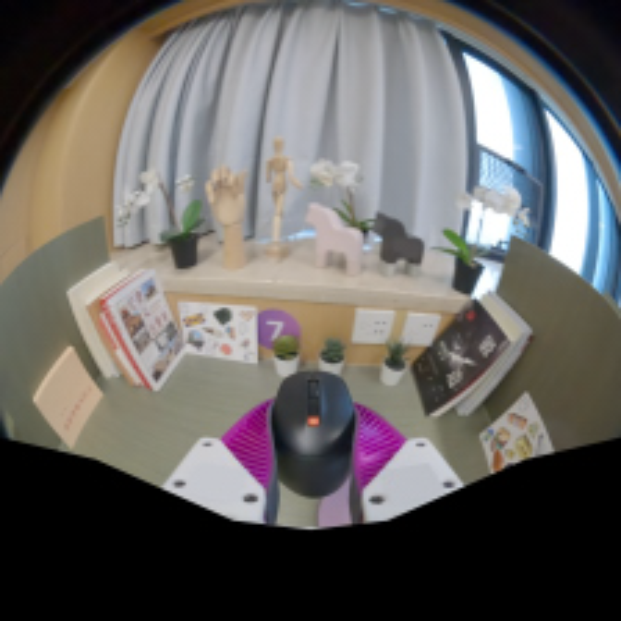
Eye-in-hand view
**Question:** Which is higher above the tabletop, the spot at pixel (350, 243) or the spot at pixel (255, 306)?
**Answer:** The spot at pixel (350, 243)

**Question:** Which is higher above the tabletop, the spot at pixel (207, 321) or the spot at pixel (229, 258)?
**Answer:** The spot at pixel (229, 258)

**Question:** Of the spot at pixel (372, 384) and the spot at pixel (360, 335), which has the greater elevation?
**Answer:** The spot at pixel (360, 335)

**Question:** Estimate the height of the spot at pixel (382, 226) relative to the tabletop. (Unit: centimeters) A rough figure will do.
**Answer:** About 34 centimetres

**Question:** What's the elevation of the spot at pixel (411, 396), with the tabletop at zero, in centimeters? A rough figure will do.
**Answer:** About 0 centimetres

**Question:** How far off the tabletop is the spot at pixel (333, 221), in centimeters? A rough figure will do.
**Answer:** About 33 centimetres

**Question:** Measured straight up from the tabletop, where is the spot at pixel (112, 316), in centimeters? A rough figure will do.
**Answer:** About 21 centimetres

